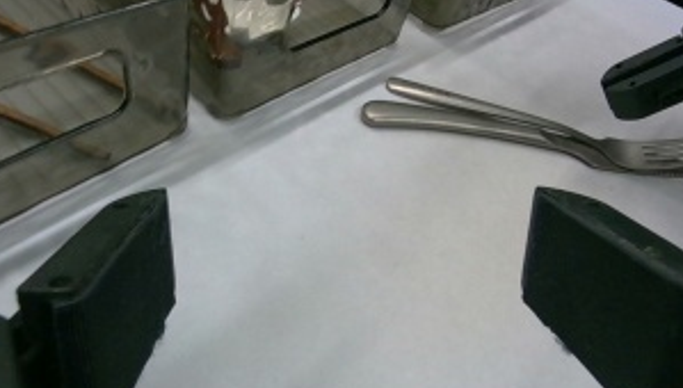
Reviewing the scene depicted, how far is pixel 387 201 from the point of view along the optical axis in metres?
0.24

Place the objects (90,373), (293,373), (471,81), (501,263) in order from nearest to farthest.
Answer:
1. (90,373)
2. (293,373)
3. (501,263)
4. (471,81)

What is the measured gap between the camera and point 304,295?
19.9 cm

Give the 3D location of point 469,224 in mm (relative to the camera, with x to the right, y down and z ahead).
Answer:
(62, 15, 246)

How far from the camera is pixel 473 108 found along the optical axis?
29.9cm

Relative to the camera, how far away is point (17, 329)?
63mm

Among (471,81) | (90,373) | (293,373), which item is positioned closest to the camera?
(90,373)

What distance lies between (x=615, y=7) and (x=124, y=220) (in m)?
0.50

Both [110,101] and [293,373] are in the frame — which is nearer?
[293,373]

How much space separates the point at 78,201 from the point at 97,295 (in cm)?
15.5

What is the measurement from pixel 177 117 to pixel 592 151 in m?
0.24

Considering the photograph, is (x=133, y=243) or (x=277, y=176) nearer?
(x=133, y=243)

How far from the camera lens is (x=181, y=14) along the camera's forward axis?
0.601ft

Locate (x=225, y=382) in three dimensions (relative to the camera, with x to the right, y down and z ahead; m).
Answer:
(-0.041, 0.065, 0.171)

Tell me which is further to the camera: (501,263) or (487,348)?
(501,263)

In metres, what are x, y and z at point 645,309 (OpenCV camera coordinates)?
(0.044, 0.017, 0.075)

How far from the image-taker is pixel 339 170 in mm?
247

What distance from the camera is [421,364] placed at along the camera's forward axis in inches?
7.61

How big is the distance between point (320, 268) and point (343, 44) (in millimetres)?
137

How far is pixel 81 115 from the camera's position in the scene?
0.23 m

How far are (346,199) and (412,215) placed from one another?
0.107 feet

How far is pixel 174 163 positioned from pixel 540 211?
17.3cm

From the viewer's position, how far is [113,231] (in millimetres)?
78
